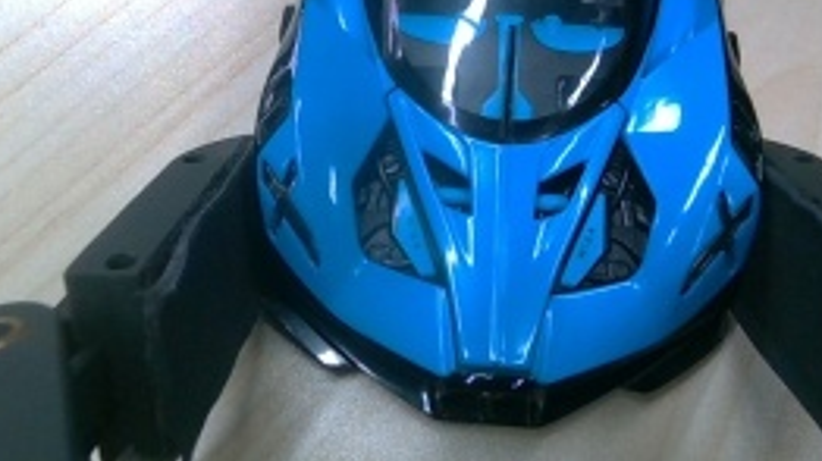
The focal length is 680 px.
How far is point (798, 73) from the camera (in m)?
0.125
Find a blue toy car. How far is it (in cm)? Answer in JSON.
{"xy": [509, 133], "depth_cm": 8.0}
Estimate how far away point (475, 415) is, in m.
0.084
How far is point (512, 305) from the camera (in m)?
0.083
